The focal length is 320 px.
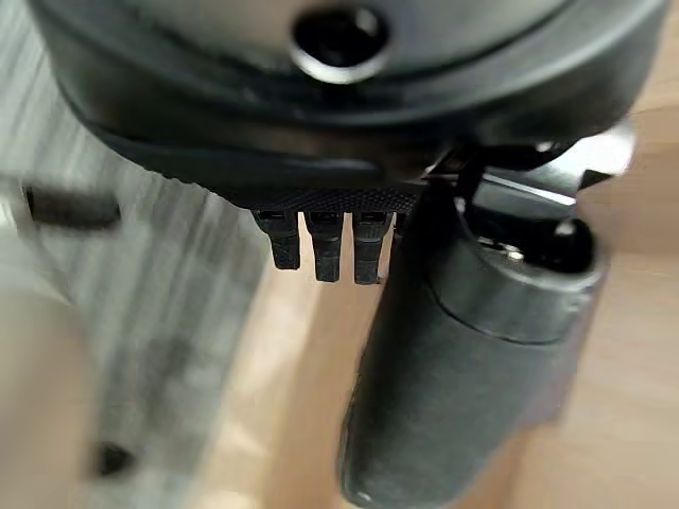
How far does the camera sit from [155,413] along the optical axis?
0.601 m

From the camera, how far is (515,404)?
6.2 centimetres

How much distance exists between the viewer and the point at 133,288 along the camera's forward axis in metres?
0.550

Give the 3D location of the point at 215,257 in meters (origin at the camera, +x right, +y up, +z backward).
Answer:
(-0.265, 0.019, -0.615)

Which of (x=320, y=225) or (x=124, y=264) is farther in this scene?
(x=124, y=264)

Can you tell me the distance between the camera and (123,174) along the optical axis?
0.517m

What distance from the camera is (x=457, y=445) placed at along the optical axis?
0.068m

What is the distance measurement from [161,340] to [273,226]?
0.568 metres

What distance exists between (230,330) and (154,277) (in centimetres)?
17.1

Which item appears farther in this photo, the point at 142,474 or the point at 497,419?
the point at 142,474

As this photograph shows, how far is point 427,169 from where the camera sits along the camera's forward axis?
0.185 feet

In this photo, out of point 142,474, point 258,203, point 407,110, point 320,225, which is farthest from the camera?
point 142,474

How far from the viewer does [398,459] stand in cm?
7.2

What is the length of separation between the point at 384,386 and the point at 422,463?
2.3cm

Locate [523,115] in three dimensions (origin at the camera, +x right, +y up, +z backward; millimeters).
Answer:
(24, 22, -46)

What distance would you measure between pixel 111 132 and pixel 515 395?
8.5cm

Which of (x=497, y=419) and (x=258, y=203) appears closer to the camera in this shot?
(x=497, y=419)

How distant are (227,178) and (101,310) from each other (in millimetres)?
616

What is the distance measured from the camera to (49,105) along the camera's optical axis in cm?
45.8

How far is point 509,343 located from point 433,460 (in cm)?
3.5

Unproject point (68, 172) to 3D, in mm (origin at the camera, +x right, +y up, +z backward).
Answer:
(-430, 143, -481)

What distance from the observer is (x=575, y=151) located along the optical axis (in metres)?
0.054

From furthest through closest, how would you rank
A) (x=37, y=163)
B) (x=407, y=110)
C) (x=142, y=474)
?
(x=142, y=474), (x=37, y=163), (x=407, y=110)
